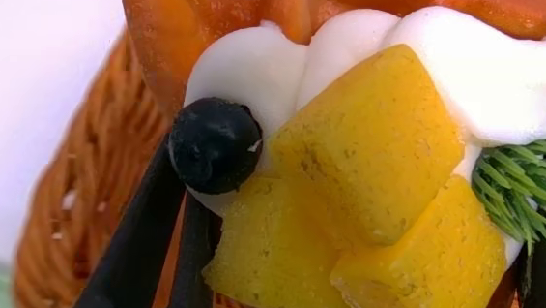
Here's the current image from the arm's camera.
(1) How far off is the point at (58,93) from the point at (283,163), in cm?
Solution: 22.3 centimeters
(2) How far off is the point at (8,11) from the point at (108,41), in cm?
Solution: 5.2 centimeters
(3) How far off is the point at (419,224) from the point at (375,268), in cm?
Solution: 0.9 centimeters
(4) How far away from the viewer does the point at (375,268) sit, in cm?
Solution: 8.1 centimeters
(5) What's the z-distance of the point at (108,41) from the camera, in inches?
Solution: 11.8 inches
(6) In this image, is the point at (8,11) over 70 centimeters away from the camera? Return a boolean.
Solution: false
